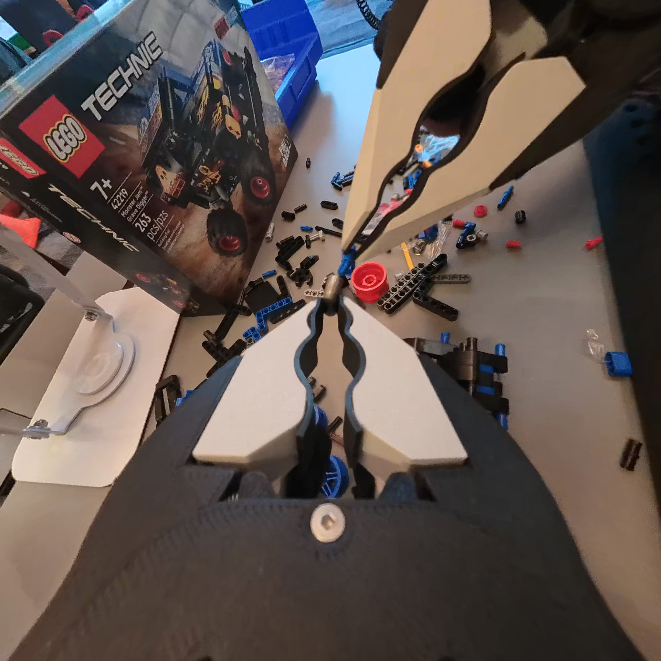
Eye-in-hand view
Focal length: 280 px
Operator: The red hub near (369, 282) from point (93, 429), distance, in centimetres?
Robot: 30.8 cm.
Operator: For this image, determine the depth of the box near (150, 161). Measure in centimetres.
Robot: 20.4 cm.
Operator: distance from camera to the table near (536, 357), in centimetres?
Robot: 18.9 cm.
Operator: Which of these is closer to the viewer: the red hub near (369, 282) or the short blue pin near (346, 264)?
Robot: The short blue pin.
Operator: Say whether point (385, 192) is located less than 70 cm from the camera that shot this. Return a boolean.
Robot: True
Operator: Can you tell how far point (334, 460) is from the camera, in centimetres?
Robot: 18.1 cm.
